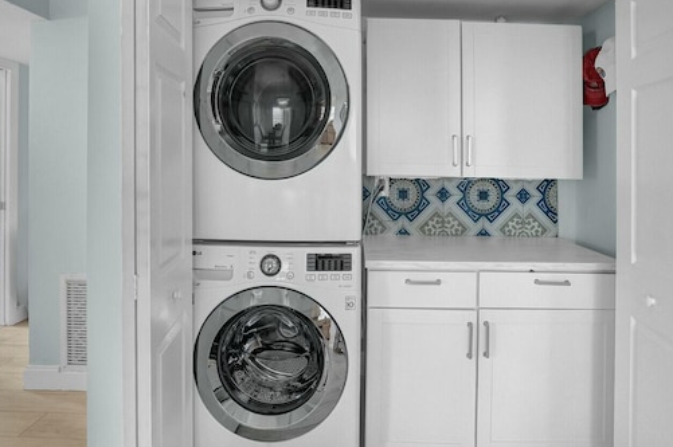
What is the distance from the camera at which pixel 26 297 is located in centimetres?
504

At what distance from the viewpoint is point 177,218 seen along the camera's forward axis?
2.03m

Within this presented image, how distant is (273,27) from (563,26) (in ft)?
4.36

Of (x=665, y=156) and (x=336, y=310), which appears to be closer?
(x=665, y=156)

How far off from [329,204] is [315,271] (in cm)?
25

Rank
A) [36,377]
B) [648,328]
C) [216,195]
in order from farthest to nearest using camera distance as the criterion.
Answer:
[36,377] → [216,195] → [648,328]

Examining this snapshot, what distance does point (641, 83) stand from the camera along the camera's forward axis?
1.97 meters

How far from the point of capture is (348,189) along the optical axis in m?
2.34

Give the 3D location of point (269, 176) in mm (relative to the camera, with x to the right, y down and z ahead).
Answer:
(-245, -172, 2331)

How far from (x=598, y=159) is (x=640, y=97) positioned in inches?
36.8

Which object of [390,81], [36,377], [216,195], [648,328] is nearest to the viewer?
[648,328]

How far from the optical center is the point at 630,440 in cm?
209

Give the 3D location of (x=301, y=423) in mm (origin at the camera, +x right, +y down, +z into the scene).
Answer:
(-129, 738, 2370)

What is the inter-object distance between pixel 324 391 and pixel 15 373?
240 centimetres

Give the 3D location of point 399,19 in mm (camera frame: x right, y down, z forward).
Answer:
(277, -897, 2792)

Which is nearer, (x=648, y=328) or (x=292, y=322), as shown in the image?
(x=648, y=328)

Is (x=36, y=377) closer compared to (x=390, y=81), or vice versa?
(x=390, y=81)

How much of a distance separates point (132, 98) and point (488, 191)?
2.07 meters

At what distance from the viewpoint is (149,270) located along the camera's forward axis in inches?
65.0

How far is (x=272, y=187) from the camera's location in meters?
2.34

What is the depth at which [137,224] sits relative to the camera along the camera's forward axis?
1616 mm

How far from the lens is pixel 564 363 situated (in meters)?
2.52

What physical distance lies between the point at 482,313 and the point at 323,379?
0.67m
